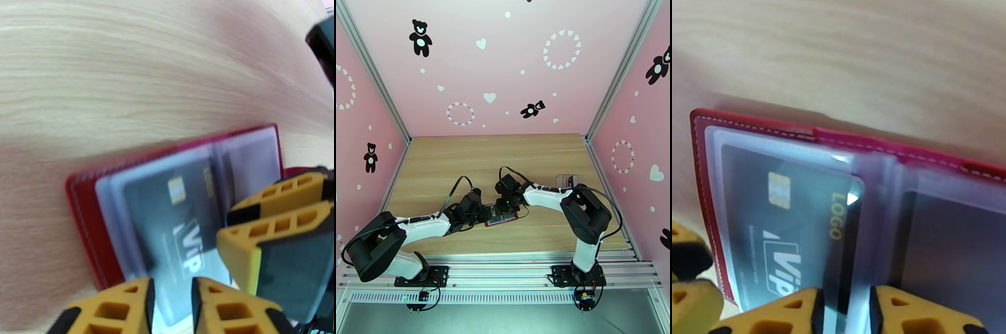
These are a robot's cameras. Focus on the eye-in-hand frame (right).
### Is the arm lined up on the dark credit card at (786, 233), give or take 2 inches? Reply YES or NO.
YES

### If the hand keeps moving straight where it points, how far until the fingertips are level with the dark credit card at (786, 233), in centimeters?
Approx. 1.8 centimeters.

